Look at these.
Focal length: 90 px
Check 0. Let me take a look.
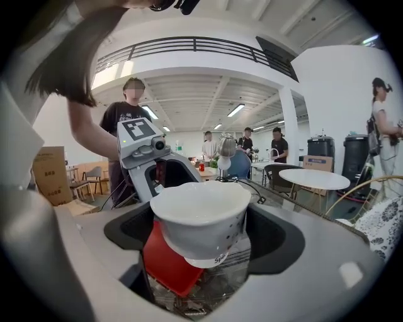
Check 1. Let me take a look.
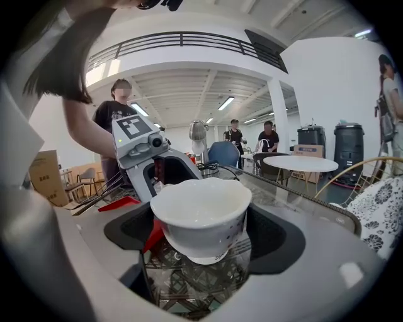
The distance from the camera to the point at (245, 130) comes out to 5.11 m.
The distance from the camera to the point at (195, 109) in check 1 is 4.19 m.
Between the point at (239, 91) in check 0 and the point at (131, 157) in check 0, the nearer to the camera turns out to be the point at (131, 157) in check 0.
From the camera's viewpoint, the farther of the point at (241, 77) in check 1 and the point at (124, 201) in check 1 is the point at (241, 77) in check 1.
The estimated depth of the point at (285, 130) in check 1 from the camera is 1.73 m.
